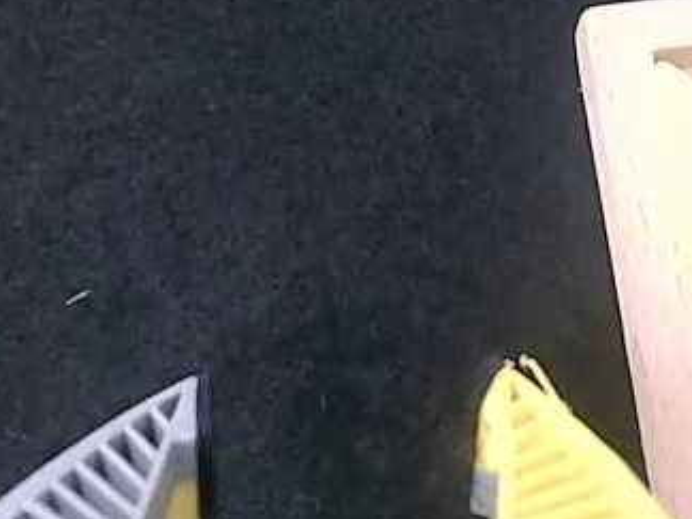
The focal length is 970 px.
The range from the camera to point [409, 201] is 6.4 inches.
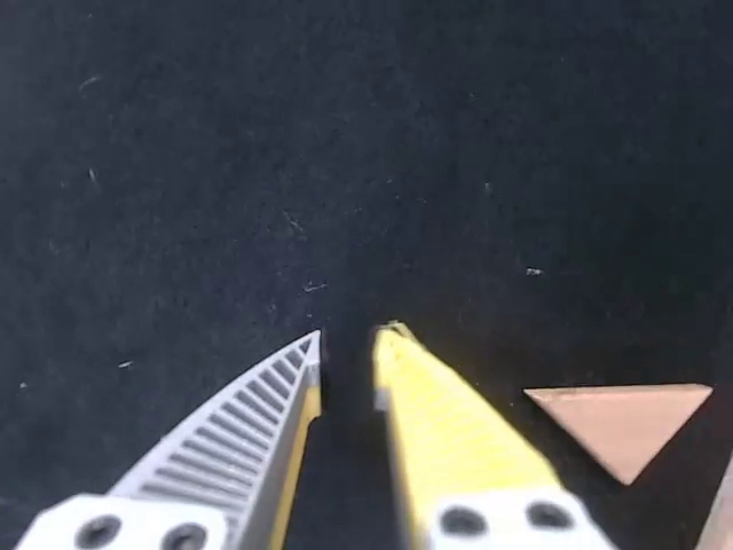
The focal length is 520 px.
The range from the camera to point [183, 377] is 5.3 inches.
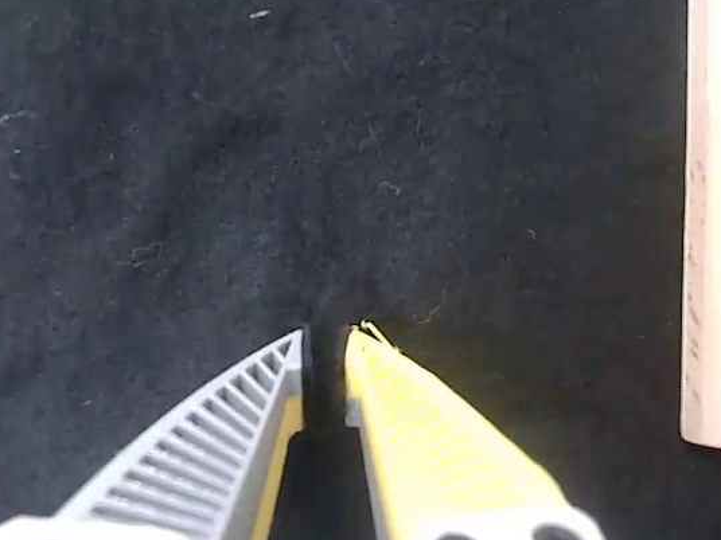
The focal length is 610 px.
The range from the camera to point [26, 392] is 5.0 inches.
